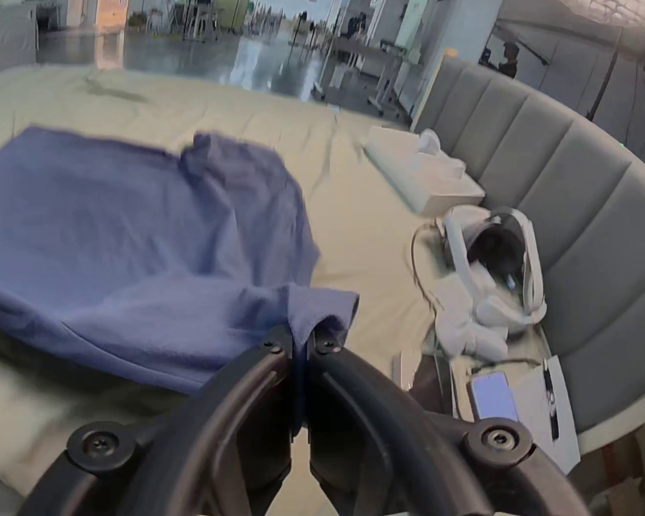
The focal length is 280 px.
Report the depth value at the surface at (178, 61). ~2.61 m
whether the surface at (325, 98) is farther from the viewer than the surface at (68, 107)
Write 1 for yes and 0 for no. 1
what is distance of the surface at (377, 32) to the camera ~4.23 m
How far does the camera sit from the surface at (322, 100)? ~2.75 m
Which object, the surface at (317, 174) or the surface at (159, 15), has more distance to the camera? The surface at (159, 15)
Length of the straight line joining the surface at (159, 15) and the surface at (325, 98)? ~4.87 m
